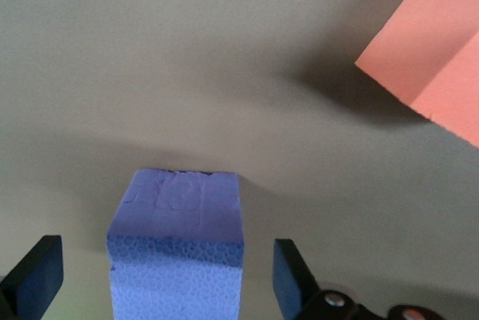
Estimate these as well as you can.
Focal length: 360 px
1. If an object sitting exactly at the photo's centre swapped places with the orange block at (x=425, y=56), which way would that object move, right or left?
right
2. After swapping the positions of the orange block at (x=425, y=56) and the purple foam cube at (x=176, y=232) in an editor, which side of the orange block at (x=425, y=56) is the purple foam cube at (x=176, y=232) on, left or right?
right
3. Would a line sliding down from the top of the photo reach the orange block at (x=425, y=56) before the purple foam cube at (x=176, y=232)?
yes
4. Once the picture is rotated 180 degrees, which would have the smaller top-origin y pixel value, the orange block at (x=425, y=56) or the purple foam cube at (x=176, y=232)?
the purple foam cube
